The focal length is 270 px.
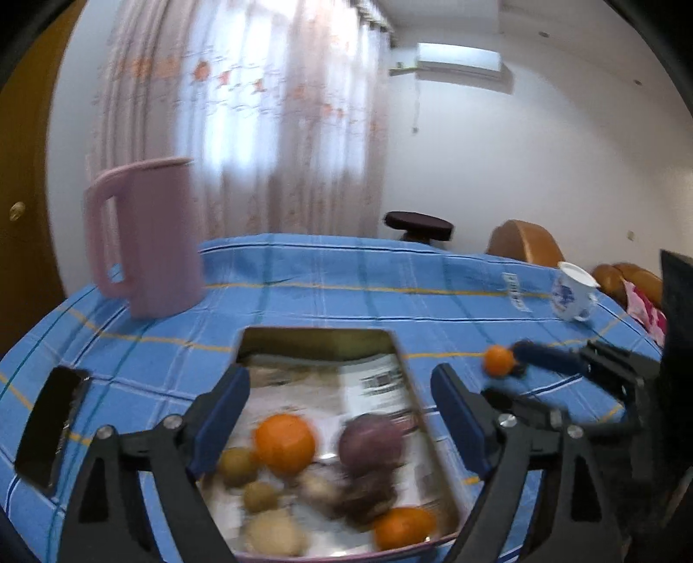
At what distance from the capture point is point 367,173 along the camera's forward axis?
2151 millimetres

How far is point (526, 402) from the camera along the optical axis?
0.335ft

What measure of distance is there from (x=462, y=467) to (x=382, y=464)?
86 millimetres

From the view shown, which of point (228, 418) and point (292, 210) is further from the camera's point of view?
point (292, 210)

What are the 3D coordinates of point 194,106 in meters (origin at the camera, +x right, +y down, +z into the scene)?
(-0.551, -0.724, 0.705)

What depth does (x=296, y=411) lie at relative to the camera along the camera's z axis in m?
0.214

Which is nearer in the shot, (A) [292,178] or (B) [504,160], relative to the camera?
(A) [292,178]

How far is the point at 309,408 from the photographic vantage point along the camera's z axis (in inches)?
8.57

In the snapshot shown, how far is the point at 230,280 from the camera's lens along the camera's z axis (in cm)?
41.4

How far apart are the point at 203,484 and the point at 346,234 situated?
7.063 feet

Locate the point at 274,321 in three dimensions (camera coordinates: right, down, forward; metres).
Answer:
(-0.083, 0.032, 0.332)

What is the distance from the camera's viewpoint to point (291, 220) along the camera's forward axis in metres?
1.423

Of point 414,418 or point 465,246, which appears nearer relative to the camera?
point 414,418

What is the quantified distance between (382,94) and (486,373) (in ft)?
8.420

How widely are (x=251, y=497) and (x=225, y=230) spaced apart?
4.072 ft

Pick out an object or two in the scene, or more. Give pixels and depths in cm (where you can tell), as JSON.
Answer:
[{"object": "pink jug", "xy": [147, 238], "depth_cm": 26.8}, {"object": "black phone", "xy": [50, 433]}, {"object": "metal tray", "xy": [405, 373], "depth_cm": 21.6}]

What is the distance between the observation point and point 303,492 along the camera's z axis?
0.123 meters

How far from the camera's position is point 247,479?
0.138 m
